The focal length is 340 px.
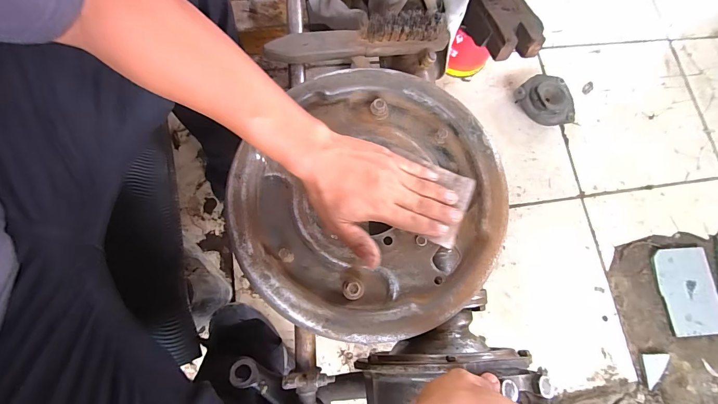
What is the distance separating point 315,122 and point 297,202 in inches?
4.02

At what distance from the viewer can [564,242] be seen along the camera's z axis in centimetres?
74.7

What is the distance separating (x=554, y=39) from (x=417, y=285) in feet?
2.730

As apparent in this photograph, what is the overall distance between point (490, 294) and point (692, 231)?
48.7cm

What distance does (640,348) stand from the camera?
70.4 centimetres

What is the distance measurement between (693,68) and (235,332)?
1.214m

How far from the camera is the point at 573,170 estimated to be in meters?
0.796

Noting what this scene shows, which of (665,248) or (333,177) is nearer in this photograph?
(333,177)

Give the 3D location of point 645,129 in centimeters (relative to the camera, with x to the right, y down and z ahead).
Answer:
(69.2, -17.4, 81.9)

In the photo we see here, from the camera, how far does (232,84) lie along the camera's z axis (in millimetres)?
282

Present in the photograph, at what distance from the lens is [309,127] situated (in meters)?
0.306

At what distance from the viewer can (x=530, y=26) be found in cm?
62.0

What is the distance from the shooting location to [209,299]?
1.836 ft

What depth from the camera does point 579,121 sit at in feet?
2.693

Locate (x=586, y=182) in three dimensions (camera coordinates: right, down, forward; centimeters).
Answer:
(52.7, -4.4, 78.6)

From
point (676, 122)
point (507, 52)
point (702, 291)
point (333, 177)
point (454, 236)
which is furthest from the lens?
point (676, 122)

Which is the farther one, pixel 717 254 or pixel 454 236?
pixel 717 254

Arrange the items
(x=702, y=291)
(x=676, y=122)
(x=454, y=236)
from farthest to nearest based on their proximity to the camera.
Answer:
1. (x=676, y=122)
2. (x=702, y=291)
3. (x=454, y=236)

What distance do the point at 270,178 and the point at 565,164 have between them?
2.356 ft

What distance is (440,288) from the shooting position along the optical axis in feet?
1.155

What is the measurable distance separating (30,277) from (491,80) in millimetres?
895

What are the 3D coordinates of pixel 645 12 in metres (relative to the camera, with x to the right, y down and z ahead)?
(0.754, -0.499, 0.893)

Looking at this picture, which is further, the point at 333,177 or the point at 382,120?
the point at 382,120
